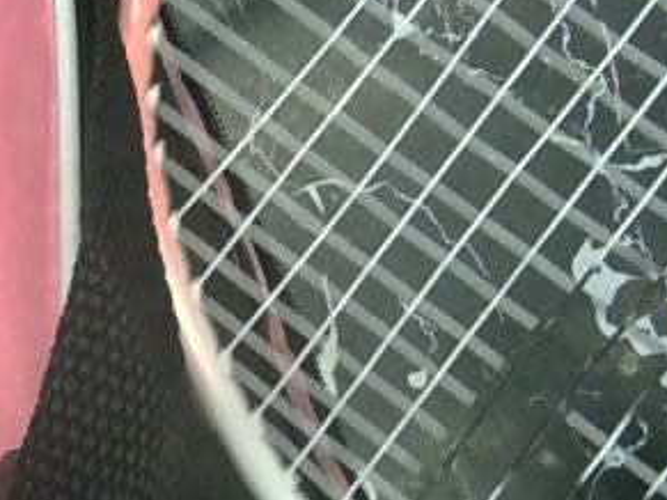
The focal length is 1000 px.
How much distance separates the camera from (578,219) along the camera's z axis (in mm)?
300

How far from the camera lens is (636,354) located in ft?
0.986

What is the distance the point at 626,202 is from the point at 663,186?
1.1 centimetres

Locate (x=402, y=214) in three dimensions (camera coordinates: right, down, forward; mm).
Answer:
(17, -9, 291)

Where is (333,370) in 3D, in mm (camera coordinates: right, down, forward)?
(-1, 34, 285)

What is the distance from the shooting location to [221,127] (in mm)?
285

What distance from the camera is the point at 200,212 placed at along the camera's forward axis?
0.282 metres

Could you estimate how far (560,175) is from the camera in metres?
0.300

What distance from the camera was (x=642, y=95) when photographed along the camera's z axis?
0.306m

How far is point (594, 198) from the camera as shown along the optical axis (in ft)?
0.989

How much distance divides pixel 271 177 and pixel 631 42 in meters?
0.103

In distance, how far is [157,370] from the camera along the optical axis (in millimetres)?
111

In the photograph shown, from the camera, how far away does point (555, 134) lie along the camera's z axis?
30.1 cm

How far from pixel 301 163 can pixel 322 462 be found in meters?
0.083

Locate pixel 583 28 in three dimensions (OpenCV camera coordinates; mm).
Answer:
(64, -59, 304)

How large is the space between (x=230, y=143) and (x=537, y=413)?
113mm
